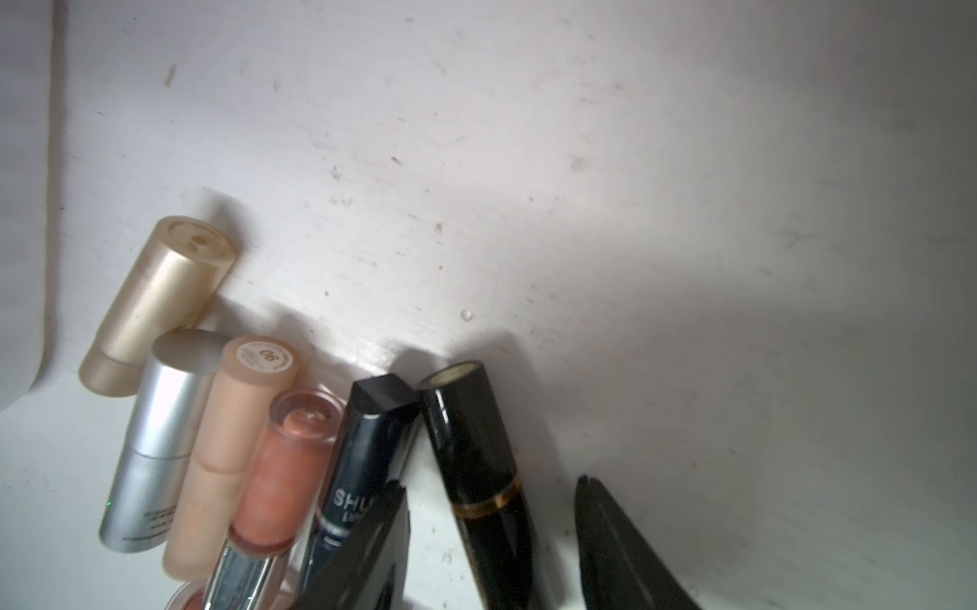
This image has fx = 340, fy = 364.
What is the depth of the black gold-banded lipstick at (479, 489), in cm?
8.8
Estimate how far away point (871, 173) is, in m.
0.074
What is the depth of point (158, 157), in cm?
11.7
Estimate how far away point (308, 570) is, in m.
0.102
